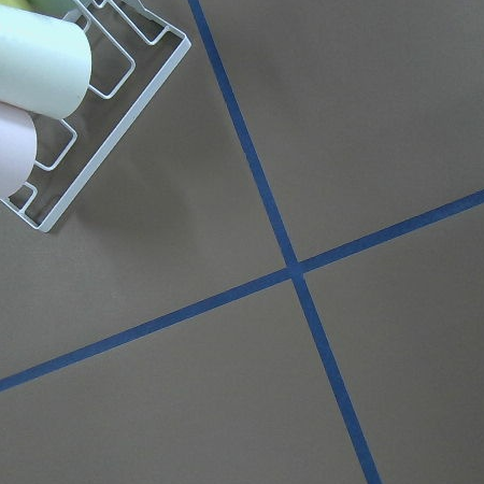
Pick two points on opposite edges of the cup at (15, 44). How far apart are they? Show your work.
Real size ≈ 6.5 cm
Edges: (1, 100), (25, 11)
Size in the image = √((25 - 1)² + (100 - 11)²) = 92 px
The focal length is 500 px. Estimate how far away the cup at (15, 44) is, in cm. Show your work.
Depth = focal length · real size / size in the image = 500 · 6.5 / 92 = 35.3 cm
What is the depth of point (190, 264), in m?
0.427
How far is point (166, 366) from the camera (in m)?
0.414
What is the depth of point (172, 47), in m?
0.468
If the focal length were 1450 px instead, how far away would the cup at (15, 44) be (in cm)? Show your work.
Depth = focal length · real size / size in the image = 1450 · 6.5 / 92 = 102.4 cm
